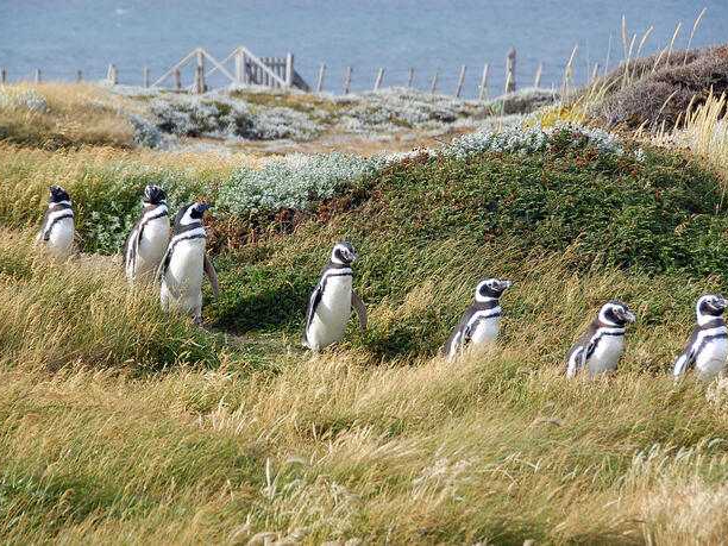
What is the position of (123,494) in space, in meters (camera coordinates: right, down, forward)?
(-1.09, 1.00, 6.44)

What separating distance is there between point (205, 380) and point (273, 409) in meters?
1.43

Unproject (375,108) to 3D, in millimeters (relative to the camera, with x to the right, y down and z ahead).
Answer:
(475, -6906, 59938)

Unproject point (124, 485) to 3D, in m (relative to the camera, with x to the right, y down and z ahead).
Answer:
(-1.10, 0.97, 6.51)

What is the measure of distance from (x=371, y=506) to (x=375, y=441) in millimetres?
1433

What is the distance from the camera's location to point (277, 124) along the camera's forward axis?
48.7 meters

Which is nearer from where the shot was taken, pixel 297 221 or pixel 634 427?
pixel 634 427

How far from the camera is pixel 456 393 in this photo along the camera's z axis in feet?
30.0

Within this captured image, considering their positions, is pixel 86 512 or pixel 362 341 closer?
pixel 86 512

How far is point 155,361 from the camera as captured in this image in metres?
11.1

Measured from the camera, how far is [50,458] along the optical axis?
6677mm

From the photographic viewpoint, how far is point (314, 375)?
9624 mm

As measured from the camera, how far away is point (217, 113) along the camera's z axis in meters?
47.7

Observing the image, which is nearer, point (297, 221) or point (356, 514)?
point (356, 514)

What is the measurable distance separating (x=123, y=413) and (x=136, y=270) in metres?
6.39

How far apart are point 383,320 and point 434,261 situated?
1.85 metres

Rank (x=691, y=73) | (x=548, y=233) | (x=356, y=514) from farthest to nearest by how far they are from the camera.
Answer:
(x=691, y=73), (x=548, y=233), (x=356, y=514)

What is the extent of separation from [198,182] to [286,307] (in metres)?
5.59

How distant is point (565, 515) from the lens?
6.18 metres

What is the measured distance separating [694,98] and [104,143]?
13527 mm

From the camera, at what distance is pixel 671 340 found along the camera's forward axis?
12.2m

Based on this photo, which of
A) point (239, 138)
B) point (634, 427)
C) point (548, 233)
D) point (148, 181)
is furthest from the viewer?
point (239, 138)

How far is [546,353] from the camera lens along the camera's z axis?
488 inches
